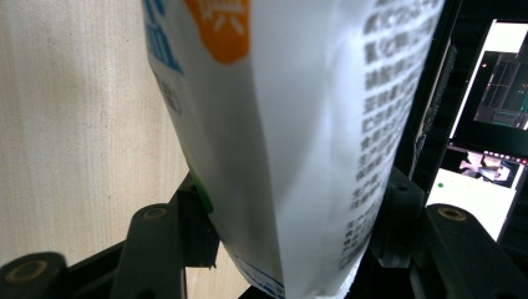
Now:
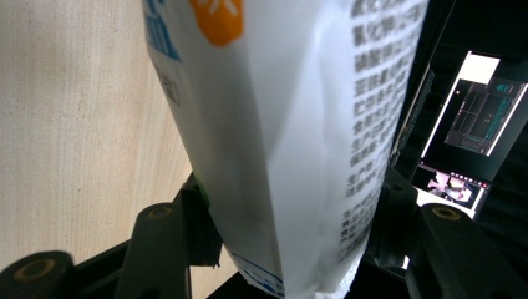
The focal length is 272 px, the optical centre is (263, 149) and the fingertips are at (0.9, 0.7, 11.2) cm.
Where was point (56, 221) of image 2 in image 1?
[91, 228]
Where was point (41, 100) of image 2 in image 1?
[66, 114]
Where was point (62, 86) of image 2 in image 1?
[84, 99]
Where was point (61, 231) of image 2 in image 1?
[97, 237]
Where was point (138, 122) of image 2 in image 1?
[158, 127]
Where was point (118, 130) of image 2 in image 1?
[140, 136]
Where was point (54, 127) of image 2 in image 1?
[80, 139]
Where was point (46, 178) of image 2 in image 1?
[78, 188]
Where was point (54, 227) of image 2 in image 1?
[90, 234]
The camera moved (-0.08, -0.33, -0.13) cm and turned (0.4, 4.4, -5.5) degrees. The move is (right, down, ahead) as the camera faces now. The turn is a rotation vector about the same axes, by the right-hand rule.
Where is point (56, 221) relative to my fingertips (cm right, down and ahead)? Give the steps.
Same point in image 1: (91, 228)
Lens distortion: small
Corrected for the turn = (91, 228) rotated by (-0.4, -4.4, 5.5) degrees = (52, 216)
Parallax in y = 216 − 221 = -5 px, too small to triangulate
Depth by eye ≈ 17.2 cm
Right of the camera ≈ -13.3 cm
Down from the camera ≈ 4.6 cm
From the fingertips = (right, down, depth) − fingertips = (-13.3, 4.6, 17.2) − (0.9, 0.7, 11.2) = (-14.2, 3.9, 6.0) cm
If I closed now, would that point be between the fingertips? no
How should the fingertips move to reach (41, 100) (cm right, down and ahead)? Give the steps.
Same point in image 1: (66, 114)
Lens distortion: small
Corrected for the turn = (66, 114) rotated by (-0.4, -4.4, 5.5) degrees = (37, 93)
Parallax in y = 93 − 100 = -7 px, too small to triangulate
Depth by eye ≈ 14.3 cm
Right of the camera = (x − centre x) × depth / focal length = (41 − 263) × 14.3 / 272 = -11.7 cm
Down from the camera = (y − centre y) × depth / focal length = (100 − 149) × 14.3 / 272 = -2.6 cm
From the fingertips = (right, down, depth) − fingertips = (-11.7, -2.6, 14.3) − (0.9, 0.7, 11.2) = (-12.6, -3.3, 3.1) cm
If I closed now, would that point be between the fingertips? no
